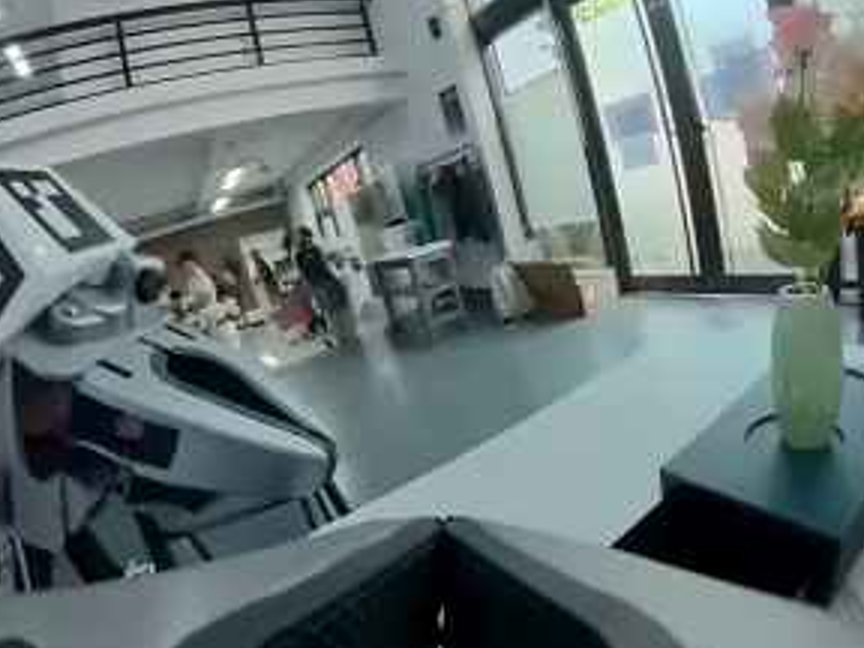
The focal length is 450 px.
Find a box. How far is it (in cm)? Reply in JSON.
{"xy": [565, 289], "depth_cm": 346.4}
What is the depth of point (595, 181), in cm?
347.2
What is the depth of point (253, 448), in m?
0.160
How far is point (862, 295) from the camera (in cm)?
194.0
